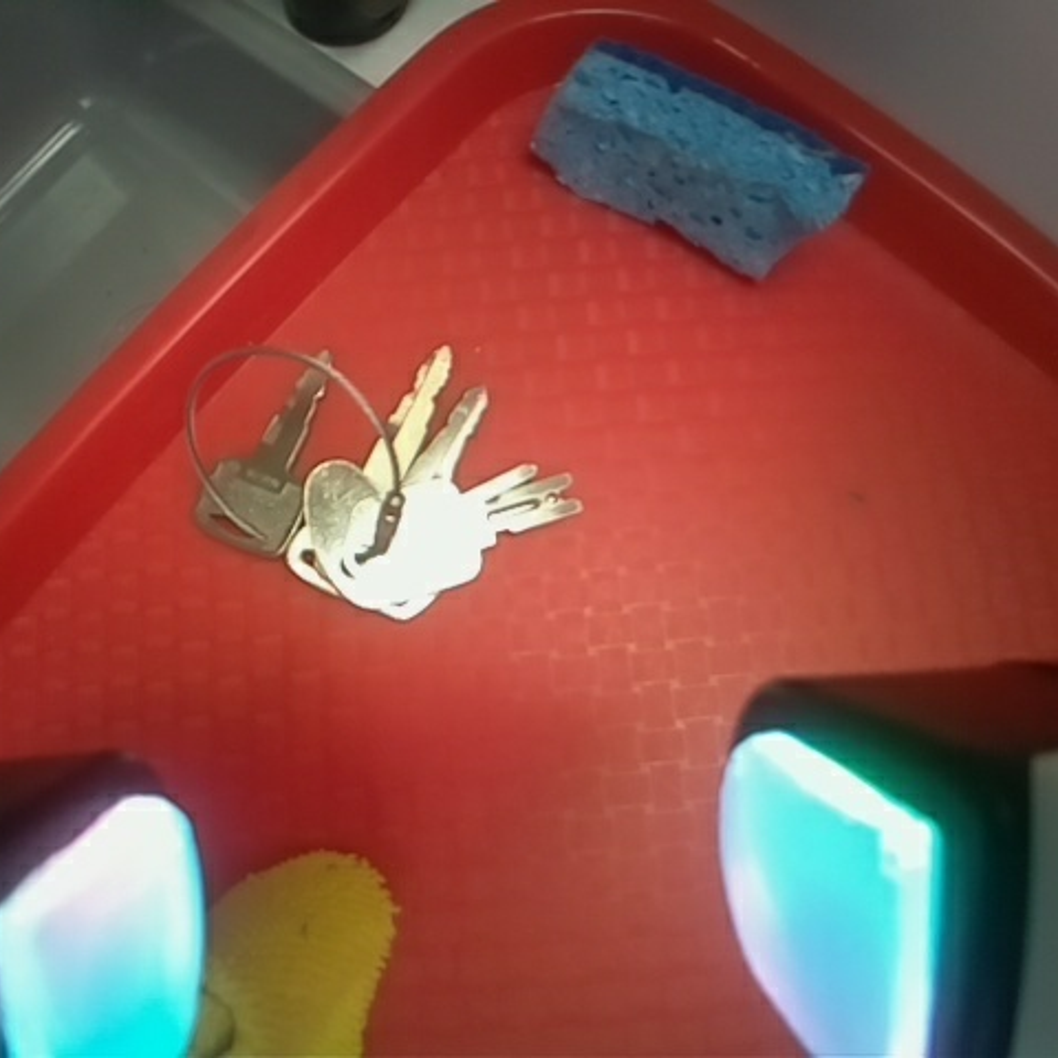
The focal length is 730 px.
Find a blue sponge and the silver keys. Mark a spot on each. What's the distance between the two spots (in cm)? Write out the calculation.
Blue sponge: pixel (695, 155), depth ≈ 14.8 cm
Silver keys: pixel (369, 499), depth ≈ 15.3 cm
Gap in the image plane ≈ 9.9 cm
Depth gap = 15.3 - 14.8 = 0.5 cm
Total distance = √(gap in the image plane² + depth gap²) = √(9.9² + 0.5²) = 9.9 cm
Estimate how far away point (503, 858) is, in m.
0.144
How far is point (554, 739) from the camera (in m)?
0.148
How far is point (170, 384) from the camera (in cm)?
15.4
